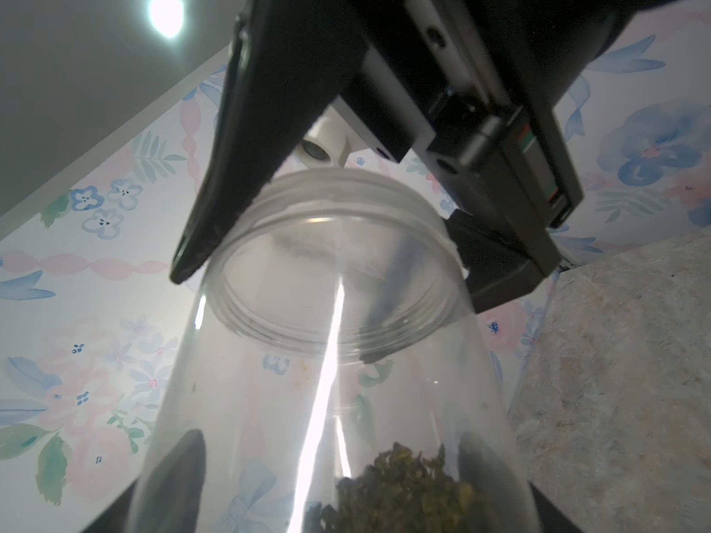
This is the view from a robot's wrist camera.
**Question:** depth from camera for the jar @ (x=313, y=368)
[cm] Reply in plain English.
**Answer:** Close to 6.3 cm.

**Question:** I want the depth gap: how far behind pixel (x=279, y=355) is pixel (x=47, y=365)? [cm] Reply in plain English.
**Answer:** Around 37.4 cm deeper.

**Question:** Quick one: pixel (x=270, y=162) nearer the lens than pixel (x=91, y=511)? Reply YES or NO.
**Answer:** YES

**Question:** checking depth order, pixel (x=539, y=170) or pixel (x=647, y=90) nearer the camera? Reply in plain English.
**Answer:** Pixel (x=539, y=170) is closer to the camera.

